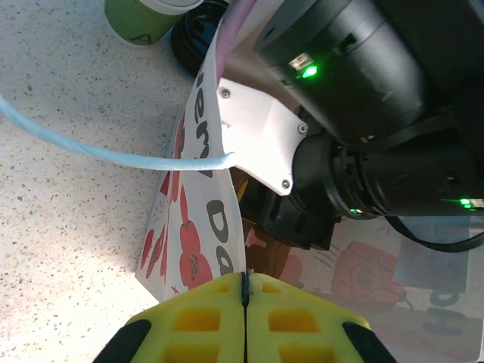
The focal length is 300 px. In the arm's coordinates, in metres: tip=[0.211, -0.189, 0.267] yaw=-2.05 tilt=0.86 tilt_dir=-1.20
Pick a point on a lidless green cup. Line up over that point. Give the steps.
Lidless green cup: at (140, 22)
Where the gripper would land: (200, 274)
Gap right in the image: about 0.015 m (as if seen from straight overhead; perspective puts the point's pixel left of the landing spot)
Gap up in the image: about 0.210 m
Image right, in the arm's axes = (cos(yaw), sin(yaw)) = (cos(-2.05), sin(-2.05)) = (-0.461, -0.887)
Image up, in the arm's axes = (-sin(yaw), cos(yaw)) = (0.887, -0.461)
Move = gap right * image right + gap up * image up = 0.015 * (-0.461, -0.887) + 0.210 * (0.887, -0.461) = (0.179, -0.110) m
New position = tip + move = (0.211, -0.189) + (0.179, -0.110) = (0.390, -0.299) m
Length of the move = sqrt(0.179^2 + (-0.110)^2) = 0.210 m
Lined up already (within 0.02 m)? 0.210 >= 0.02, so no
